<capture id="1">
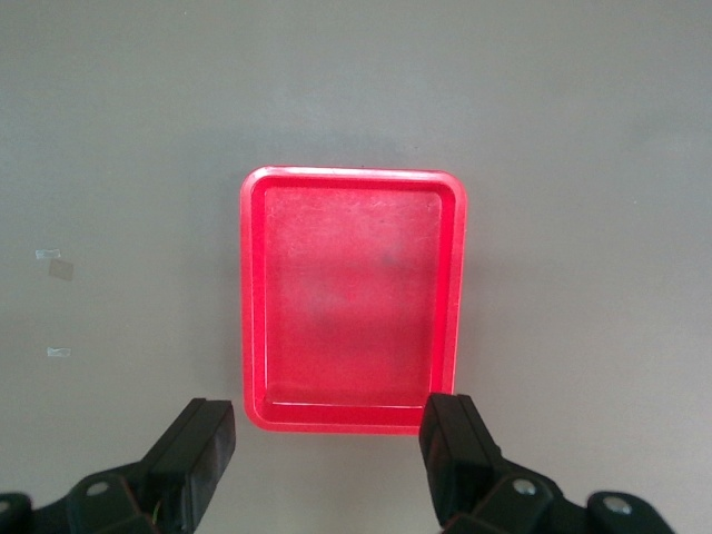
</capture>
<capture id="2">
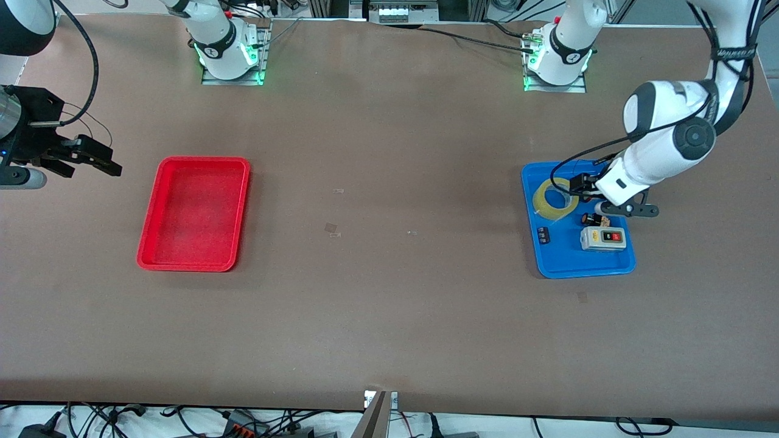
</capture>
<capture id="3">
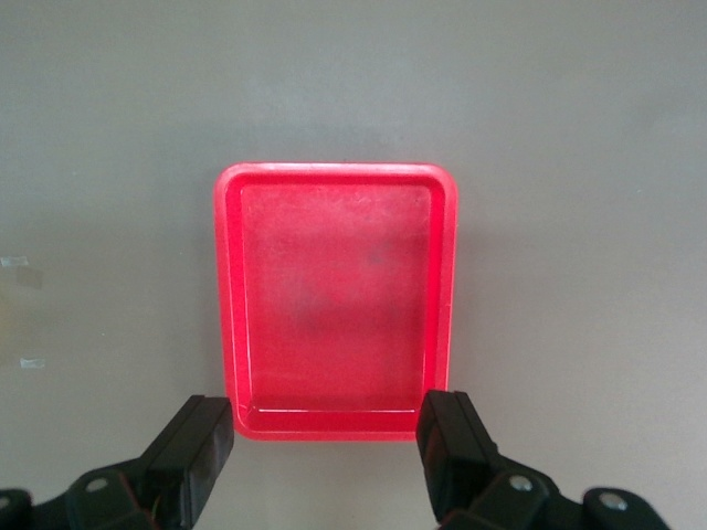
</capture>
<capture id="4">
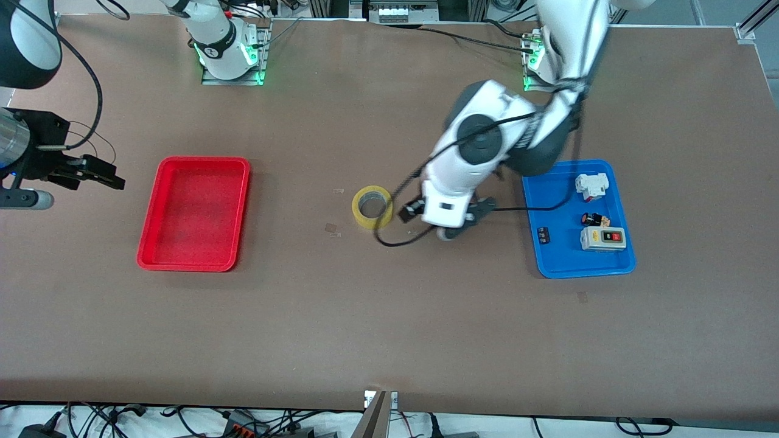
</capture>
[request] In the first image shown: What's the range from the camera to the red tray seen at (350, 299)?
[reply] 548 millimetres
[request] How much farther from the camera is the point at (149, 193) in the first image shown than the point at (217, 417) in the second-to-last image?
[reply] 367 millimetres
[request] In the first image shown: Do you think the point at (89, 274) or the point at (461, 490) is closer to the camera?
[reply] the point at (461, 490)
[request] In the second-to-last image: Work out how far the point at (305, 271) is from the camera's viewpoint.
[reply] 506 millimetres
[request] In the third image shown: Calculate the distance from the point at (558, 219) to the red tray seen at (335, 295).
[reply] 275 millimetres
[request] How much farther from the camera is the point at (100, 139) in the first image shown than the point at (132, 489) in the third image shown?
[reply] 403 millimetres
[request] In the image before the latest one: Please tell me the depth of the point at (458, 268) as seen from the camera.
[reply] 507 millimetres
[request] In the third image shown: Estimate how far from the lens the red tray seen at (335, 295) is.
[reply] 512 millimetres
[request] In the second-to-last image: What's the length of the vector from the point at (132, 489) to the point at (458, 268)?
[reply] 438 millimetres
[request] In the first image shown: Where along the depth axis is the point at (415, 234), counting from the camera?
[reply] 534 millimetres
